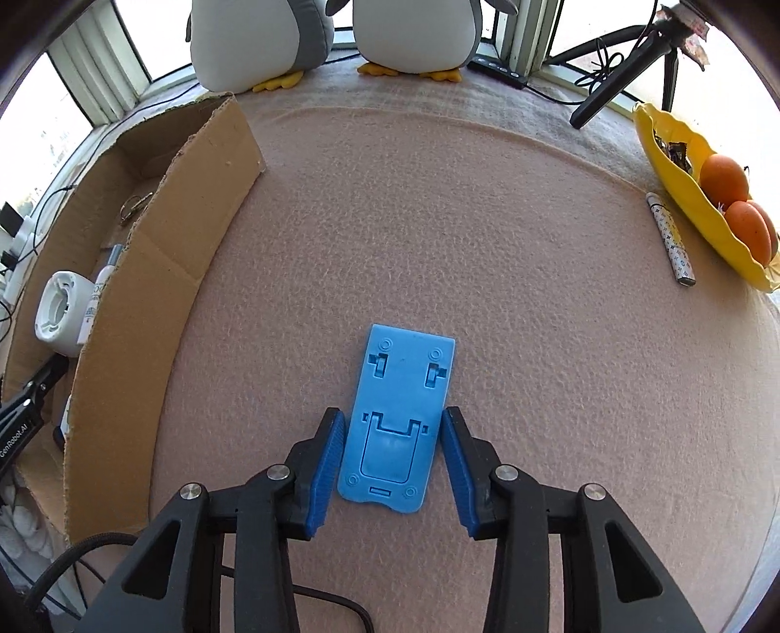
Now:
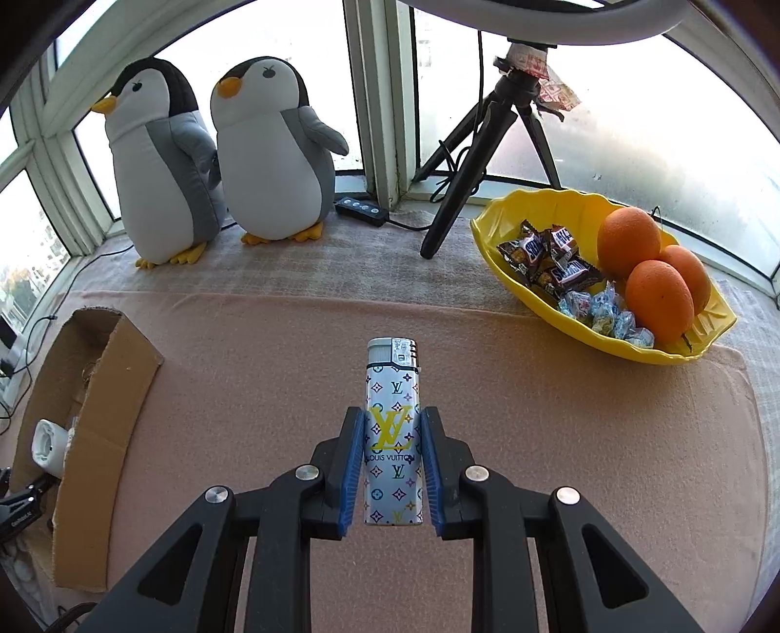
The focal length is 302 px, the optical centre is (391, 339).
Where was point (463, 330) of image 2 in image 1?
[626, 195]
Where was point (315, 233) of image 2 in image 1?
[455, 76]
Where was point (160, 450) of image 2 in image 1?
[271, 274]
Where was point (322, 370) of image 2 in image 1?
[516, 189]
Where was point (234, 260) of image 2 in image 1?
[353, 85]
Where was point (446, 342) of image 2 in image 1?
[617, 200]
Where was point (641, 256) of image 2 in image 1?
[737, 197]
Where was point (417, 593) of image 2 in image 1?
[630, 442]
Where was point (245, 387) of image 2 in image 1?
[420, 192]
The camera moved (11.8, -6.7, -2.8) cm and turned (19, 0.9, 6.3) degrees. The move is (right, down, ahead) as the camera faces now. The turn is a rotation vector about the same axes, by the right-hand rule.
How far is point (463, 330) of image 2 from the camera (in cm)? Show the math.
Match in image 1: (626, 195)
Lens distortion: too large to triangulate
Depth ≈ 22.5 cm
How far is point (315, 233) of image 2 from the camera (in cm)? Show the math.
Match in image 1: (455, 76)
Lens distortion: too large to triangulate
Depth ≈ 30.7 cm
